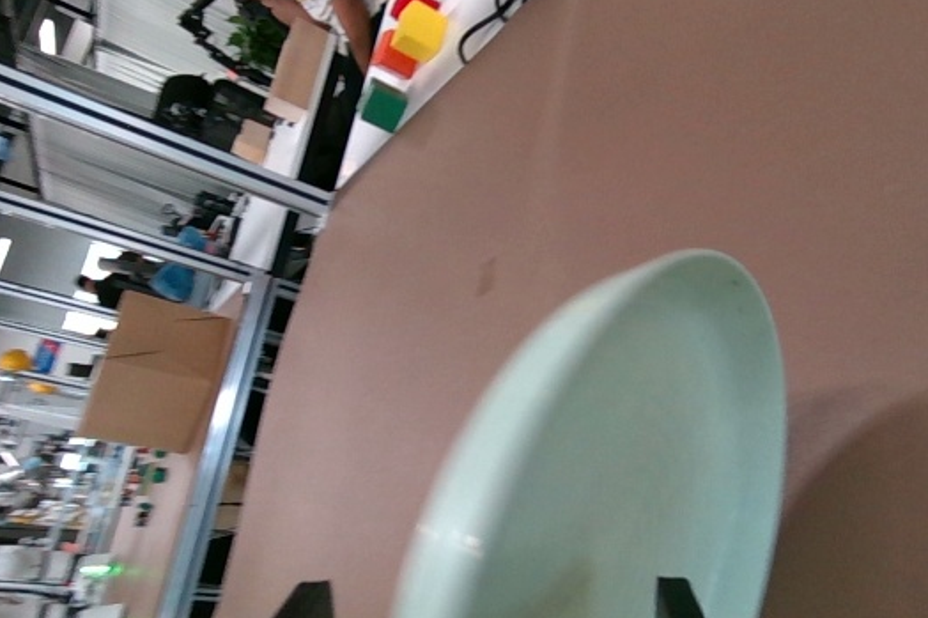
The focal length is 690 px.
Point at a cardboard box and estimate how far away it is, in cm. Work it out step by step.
Pixel: (153, 392)
Edge pixels: (137, 445), (180, 305)
Span in the image = √((180 − 137)² + (445 − 305)²) = 146 px
Physical span ≈ 38.5 cm
Distance from the camera = focal length × physical span / span in the image = 690 × 38.5 / 146 = 182.0 cm
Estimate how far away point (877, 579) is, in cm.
22.0
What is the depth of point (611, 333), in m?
0.164
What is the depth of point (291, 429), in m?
0.912
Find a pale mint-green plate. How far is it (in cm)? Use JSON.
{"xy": [617, 459], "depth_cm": 18.5}
